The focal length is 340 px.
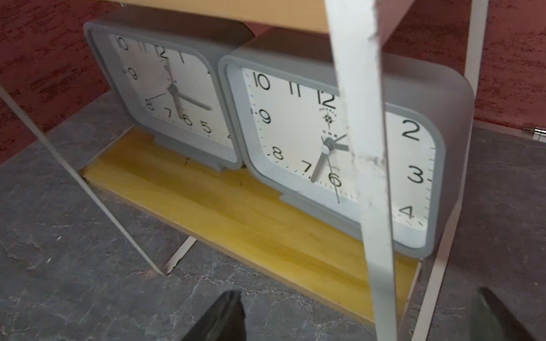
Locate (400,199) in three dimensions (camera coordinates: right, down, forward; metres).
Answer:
(0.074, 0.016, 0.194)

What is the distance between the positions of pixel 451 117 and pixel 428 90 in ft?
0.050

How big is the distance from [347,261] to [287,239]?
0.143 ft

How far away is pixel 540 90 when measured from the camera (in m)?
0.398

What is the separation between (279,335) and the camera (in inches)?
14.65

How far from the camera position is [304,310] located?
0.379m

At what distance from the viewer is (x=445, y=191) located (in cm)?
15.8

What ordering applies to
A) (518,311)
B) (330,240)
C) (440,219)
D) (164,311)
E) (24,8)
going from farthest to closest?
1. (24,8)
2. (164,311)
3. (518,311)
4. (330,240)
5. (440,219)

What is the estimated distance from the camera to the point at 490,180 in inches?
15.63

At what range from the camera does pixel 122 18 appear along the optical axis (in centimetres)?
28.3

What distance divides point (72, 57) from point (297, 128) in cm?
70.0

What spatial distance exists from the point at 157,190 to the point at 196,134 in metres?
0.050

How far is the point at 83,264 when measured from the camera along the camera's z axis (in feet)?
1.641

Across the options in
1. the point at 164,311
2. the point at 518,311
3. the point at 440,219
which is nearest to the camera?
the point at 440,219

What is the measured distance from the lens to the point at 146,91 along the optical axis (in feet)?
1.061

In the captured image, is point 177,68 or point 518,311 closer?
point 177,68

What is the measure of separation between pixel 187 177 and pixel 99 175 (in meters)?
0.082

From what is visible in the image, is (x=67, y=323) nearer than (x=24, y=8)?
Yes

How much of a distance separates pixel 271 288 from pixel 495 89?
1.282 feet

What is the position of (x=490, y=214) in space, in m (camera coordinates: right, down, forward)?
(0.255, 0.051, 0.373)

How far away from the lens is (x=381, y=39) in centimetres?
7.1

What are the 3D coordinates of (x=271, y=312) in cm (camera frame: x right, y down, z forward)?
(0.4, 13.3, 38.8)

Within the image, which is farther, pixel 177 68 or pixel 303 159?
pixel 177 68
